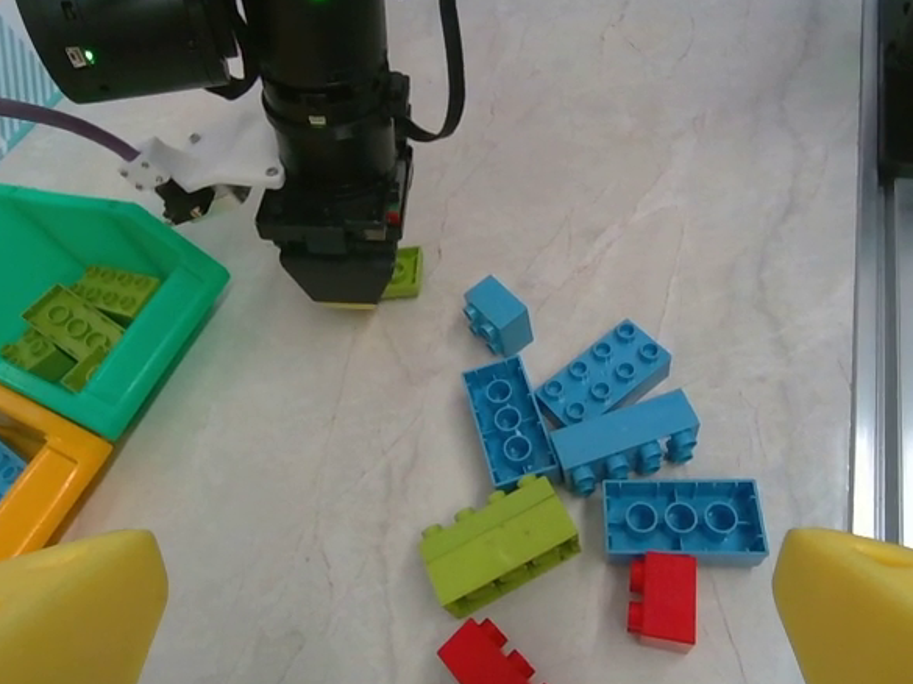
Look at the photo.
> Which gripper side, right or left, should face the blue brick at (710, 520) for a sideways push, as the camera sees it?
right
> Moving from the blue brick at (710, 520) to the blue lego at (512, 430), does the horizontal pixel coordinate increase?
no
